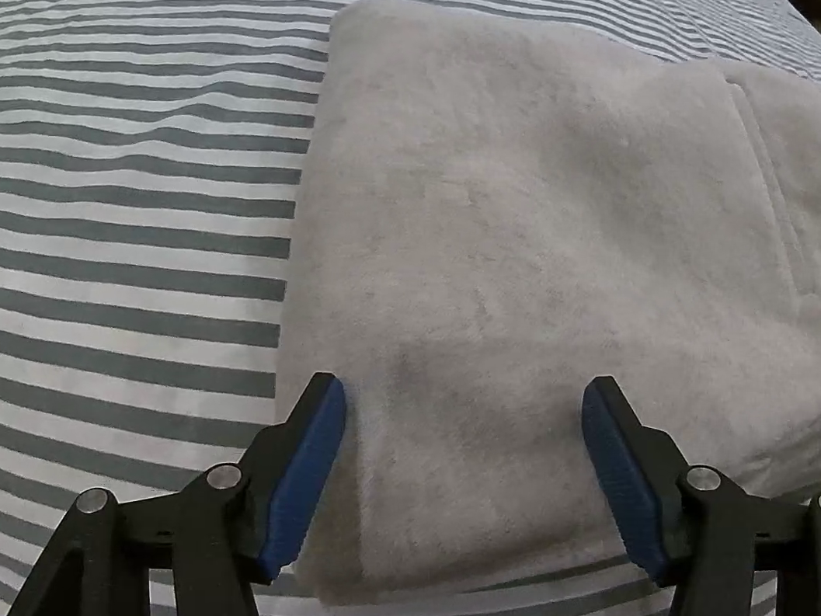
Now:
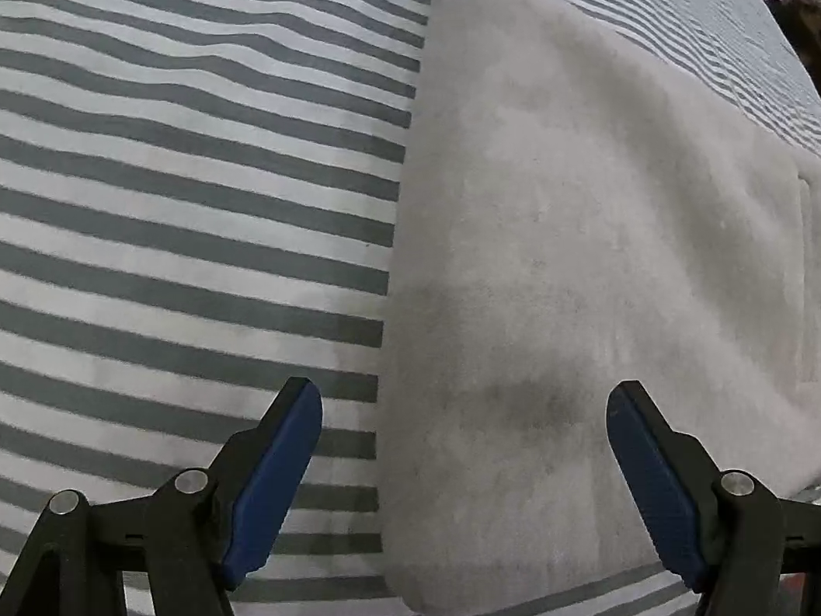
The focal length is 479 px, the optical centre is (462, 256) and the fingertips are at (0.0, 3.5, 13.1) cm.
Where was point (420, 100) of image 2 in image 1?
[317, 134]
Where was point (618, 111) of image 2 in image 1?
[516, 94]
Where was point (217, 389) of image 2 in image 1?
[155, 390]
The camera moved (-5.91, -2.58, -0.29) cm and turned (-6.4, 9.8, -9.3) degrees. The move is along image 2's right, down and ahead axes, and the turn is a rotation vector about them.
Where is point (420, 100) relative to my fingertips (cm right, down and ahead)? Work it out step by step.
In image 1: (317, 134)
Lens distortion: small
Without the rotation = (317, 134) rotated by (6.4, -9.8, 9.3) degrees = (243, 33)
Shift in x = 243 - 420 = -177 px
Pixels from centre = 243 - 462 = -219 px
Depth = (focal length * move right - pixels from centre * move ahead) / shift = (479 * (-5.91) - (-219) * (-0.29)) / (-177) = (-2830.89 - 63.51) / (-177) = -2894.4 / (-177) = 16.4 cm
Right of the camera: about -1.5 cm
Down from the camera: about -5.5 cm
Offset = (right, down, depth) - fingertips = (-1.5, -5.5, 16.4) - (0.0, 3.5, 13.1) = (-1.5, -9.0, 3.3) cm
Between the fingers? no
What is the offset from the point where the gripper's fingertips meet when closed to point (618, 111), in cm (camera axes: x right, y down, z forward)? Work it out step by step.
In image 1: (516, 94)
Lens distortion: small
Without the rotation = (516, 94) rotated by (6.4, -9.8, 9.3) degrees = (465, 39)
Shift in x = 465 - 618 = -153 px
Pixels from centre = 465 - 462 = 3 px
Depth = (focal length * move right - pixels from centre * move ahead) / shift = (479 * (-5.91) - 3 * (-0.29)) / (-153) = (-2830.89 - (-0.87)) / (-153) = -2830.02 / (-153) = 18.5 cm
Right of the camera: about 6.5 cm
Down from the camera: about -6.0 cm
Offset = (right, down, depth) - fingertips = (6.5, -6.0, 18.5) - (0.0, 3.5, 13.1) = (6.5, -9.5, 5.4) cm
Between the fingers? no
